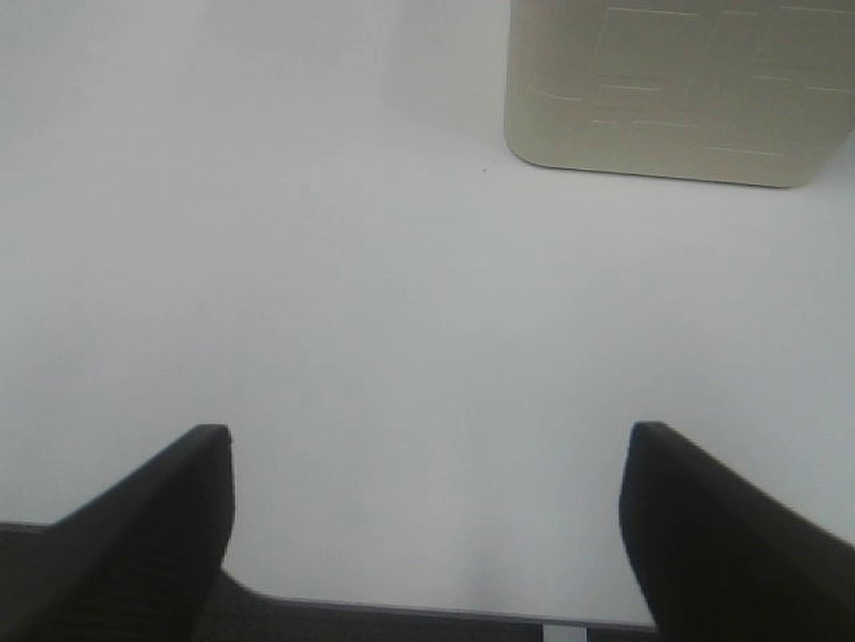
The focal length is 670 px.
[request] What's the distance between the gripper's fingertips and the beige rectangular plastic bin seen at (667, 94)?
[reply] About 33.9cm
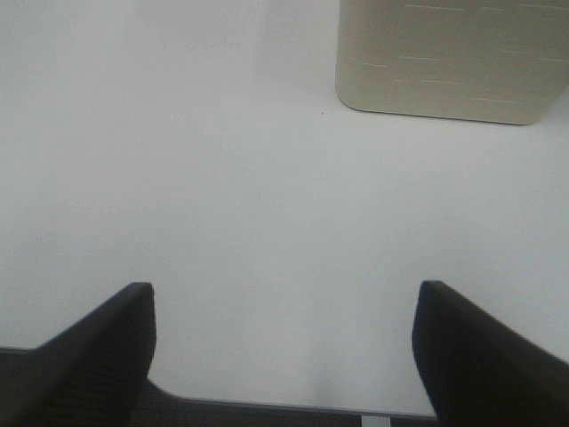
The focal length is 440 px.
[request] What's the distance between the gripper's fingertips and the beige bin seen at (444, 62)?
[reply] About 33.9cm
